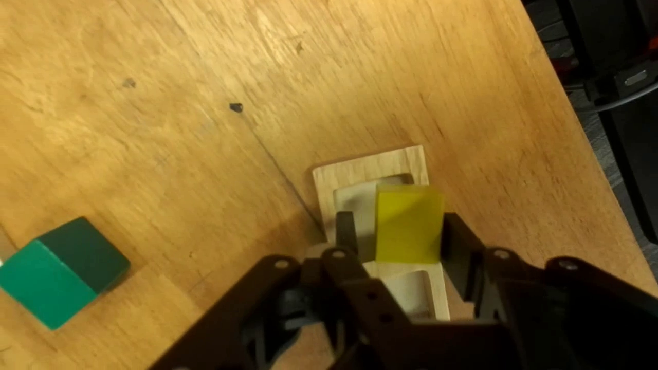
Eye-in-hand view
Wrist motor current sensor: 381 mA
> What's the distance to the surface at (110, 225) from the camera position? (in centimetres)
about 17.7 cm
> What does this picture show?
A black gripper holds a yellow block over a small wooden tray on a wooden table, with a green block off to the left.
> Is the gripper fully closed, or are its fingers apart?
Its fingers are apart, partly open around an object.
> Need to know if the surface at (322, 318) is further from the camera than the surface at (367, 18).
no
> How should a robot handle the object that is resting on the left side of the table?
Grip it firmly by opposite sides.
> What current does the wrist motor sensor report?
381 mA
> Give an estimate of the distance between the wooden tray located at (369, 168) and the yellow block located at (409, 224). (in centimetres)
about 3.3 cm
